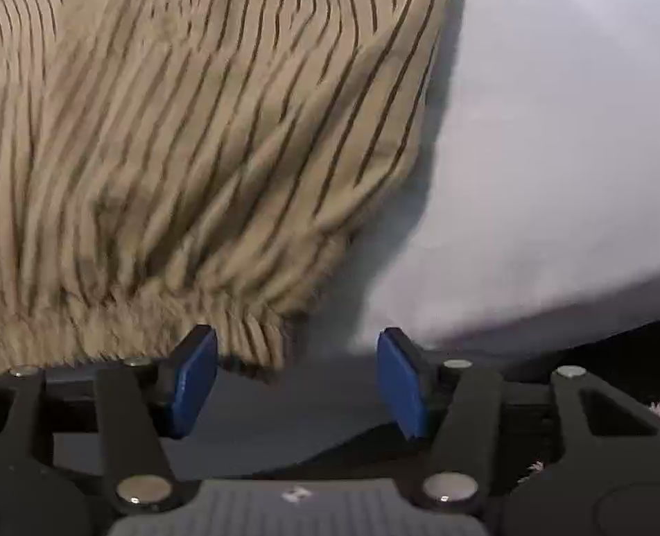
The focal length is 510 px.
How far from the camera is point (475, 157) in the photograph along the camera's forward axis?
229mm

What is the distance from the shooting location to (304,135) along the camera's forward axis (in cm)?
22.2

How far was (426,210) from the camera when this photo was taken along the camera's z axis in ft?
0.733

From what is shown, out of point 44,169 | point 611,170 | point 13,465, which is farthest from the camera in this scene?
point 44,169

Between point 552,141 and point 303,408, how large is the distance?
0.551 feet

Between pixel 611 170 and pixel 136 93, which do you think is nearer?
pixel 611 170

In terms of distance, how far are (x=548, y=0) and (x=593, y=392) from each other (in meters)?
0.266

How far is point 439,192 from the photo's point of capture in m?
0.226

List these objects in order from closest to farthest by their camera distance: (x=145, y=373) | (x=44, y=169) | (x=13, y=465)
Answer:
(x=13, y=465) → (x=145, y=373) → (x=44, y=169)

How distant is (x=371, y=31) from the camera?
24.4 cm

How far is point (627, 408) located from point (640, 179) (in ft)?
0.559

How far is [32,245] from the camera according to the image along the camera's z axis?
0.783 ft

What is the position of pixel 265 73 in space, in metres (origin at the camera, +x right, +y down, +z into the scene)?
(-0.033, -0.101, 0.262)

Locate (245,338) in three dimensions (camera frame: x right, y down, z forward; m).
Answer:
(-0.033, 0.028, 0.206)

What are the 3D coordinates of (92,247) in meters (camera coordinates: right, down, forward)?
(-0.107, -0.008, 0.222)

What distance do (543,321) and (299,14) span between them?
0.213 metres

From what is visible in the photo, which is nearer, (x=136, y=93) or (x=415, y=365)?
(x=415, y=365)

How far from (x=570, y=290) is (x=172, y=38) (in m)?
0.261

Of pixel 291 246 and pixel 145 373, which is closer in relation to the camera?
pixel 145 373

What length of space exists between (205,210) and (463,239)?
0.110 meters

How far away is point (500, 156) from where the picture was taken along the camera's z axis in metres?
0.227

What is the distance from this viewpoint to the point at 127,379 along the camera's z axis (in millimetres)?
87

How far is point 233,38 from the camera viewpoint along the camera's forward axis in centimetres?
28.3
